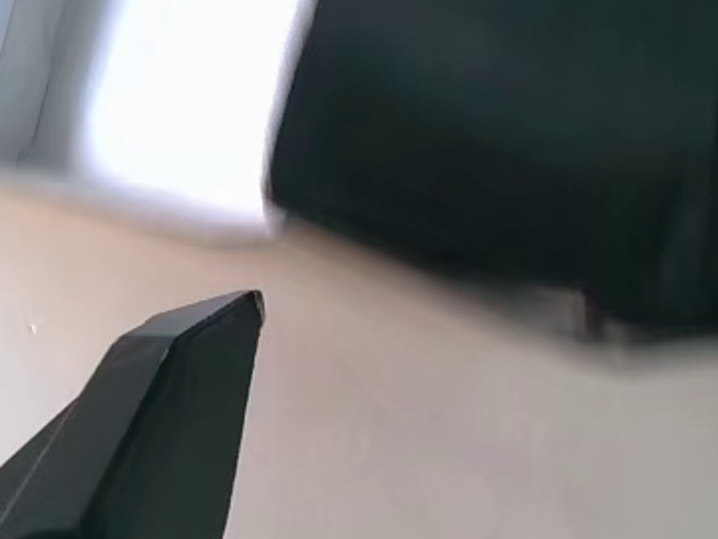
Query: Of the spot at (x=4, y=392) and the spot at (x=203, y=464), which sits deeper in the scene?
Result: That's the spot at (x=4, y=392).
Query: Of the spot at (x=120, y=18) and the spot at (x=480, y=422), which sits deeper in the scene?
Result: That's the spot at (x=120, y=18).
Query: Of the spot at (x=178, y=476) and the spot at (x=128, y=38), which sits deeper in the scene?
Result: That's the spot at (x=128, y=38).
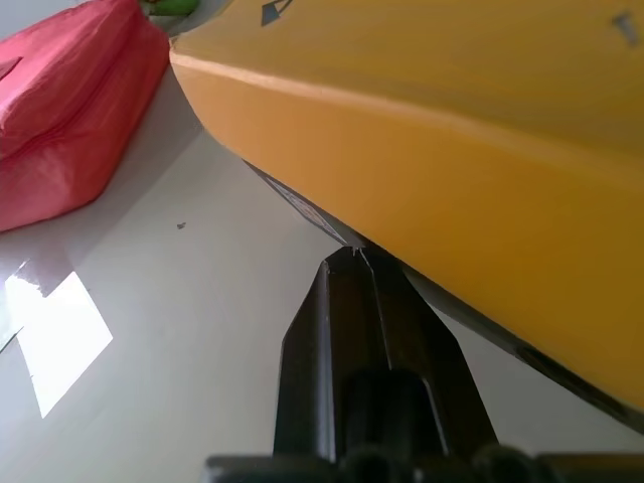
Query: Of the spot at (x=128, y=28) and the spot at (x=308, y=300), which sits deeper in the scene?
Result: That's the spot at (x=128, y=28).
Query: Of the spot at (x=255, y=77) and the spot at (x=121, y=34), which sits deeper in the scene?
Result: That's the spot at (x=121, y=34).
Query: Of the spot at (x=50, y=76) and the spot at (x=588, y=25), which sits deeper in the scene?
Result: That's the spot at (x=50, y=76).
